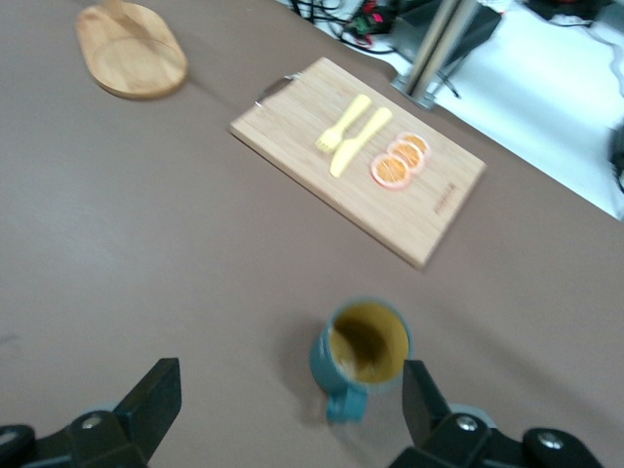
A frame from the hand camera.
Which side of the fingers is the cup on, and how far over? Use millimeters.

Laterally, the cup lies away from the gripper tips by 60 mm to the right.

